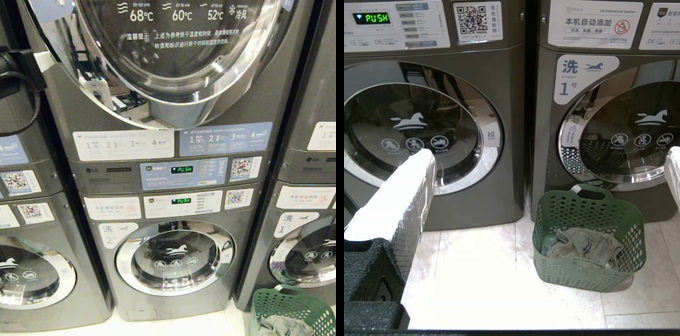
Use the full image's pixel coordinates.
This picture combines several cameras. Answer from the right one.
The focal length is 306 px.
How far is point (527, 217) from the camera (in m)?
1.418
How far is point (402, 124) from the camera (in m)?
0.889
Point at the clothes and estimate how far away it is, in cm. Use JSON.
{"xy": [583, 245], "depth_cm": 123.1}
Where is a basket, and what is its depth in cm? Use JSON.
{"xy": [588, 209], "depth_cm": 119.1}
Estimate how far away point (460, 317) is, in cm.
114.9
